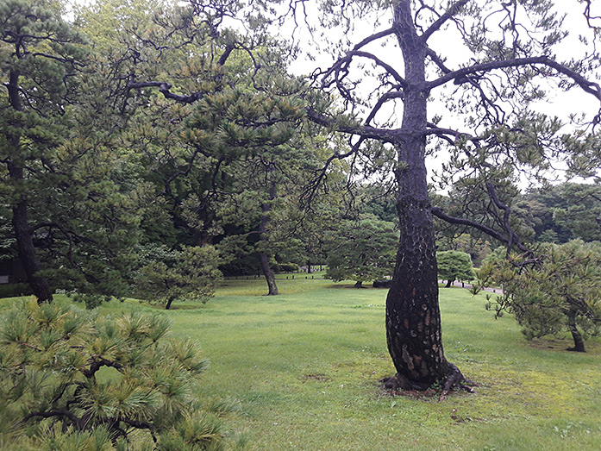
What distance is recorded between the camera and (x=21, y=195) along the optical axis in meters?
6.52

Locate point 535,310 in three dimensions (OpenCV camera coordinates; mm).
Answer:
(2737, 986, 4473)

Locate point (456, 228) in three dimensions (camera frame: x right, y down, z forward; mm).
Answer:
(2645, 44, 6496)

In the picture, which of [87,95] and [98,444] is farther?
[87,95]

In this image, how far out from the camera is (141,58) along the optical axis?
5375mm

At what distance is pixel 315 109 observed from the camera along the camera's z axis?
4.67 meters

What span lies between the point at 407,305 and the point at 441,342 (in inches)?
27.6

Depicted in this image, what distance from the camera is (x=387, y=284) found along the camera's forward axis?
22562mm

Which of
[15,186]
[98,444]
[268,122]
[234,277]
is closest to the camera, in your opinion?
[98,444]

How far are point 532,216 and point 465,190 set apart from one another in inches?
1085

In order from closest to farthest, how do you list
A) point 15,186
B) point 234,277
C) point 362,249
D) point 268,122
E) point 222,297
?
point 268,122 → point 15,186 → point 222,297 → point 362,249 → point 234,277

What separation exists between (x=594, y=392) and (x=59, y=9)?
86.6 feet

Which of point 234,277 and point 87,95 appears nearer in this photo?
point 87,95

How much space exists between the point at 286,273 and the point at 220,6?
30.2m

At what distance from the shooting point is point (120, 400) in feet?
5.16

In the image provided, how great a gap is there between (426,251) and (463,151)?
1.39 metres

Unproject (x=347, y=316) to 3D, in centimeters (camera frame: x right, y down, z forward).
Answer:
(140, 271, 1134)

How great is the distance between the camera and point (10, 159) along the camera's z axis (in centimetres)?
655

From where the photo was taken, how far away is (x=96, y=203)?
274 inches

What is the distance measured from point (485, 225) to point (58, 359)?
20.2 feet

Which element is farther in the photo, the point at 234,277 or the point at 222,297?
the point at 234,277

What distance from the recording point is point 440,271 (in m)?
23.1

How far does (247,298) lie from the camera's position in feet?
52.9
